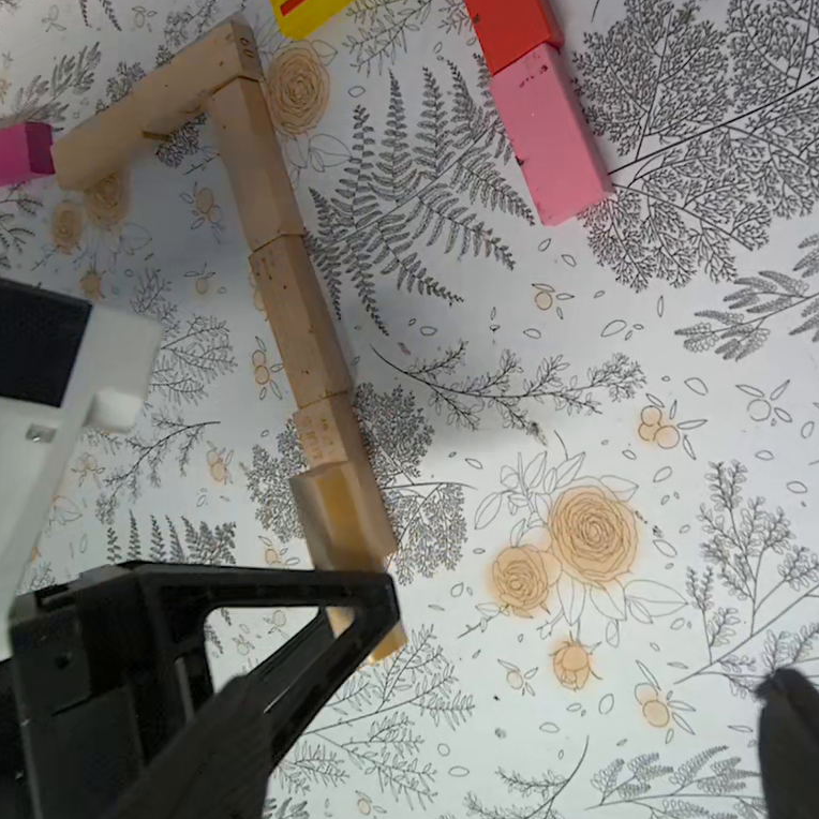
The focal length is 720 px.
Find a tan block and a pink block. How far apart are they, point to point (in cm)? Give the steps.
Tan block: pixel (249, 144), depth ≈ 34.7 cm
Pink block: pixel (534, 94), depth ≈ 28.4 cm
Offset in the image plane ≈ 13.5 cm
Depth offset = 34.7 - 28.4 = 6.3 cm
Straight-line distance = √(offset in the image plane² + depth offset²) = √(13.5² + 6.3²) = 14.9 cm
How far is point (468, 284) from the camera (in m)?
0.318
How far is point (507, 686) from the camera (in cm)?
32.4
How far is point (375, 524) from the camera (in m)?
0.335
